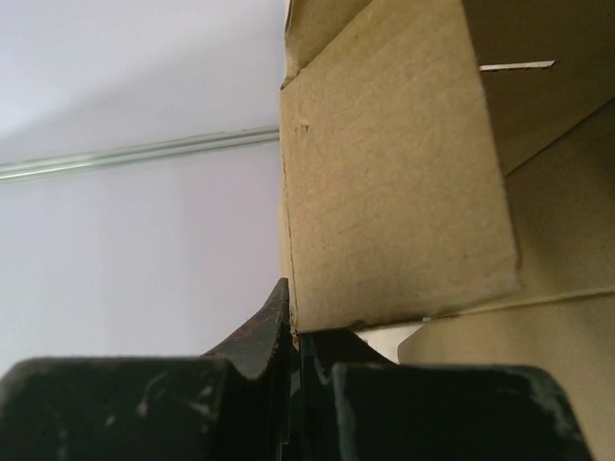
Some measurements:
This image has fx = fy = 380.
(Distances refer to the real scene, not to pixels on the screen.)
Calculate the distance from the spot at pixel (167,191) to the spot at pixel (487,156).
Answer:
89.5cm
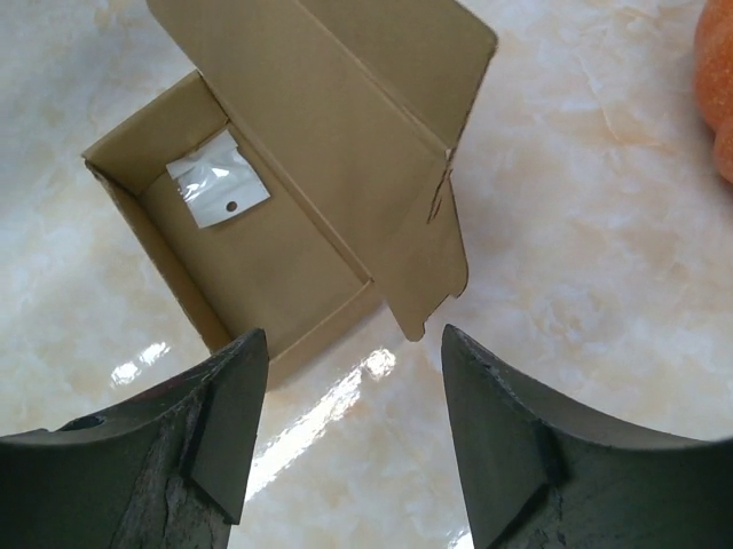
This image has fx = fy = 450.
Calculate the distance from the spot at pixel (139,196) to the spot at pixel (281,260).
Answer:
11.8cm
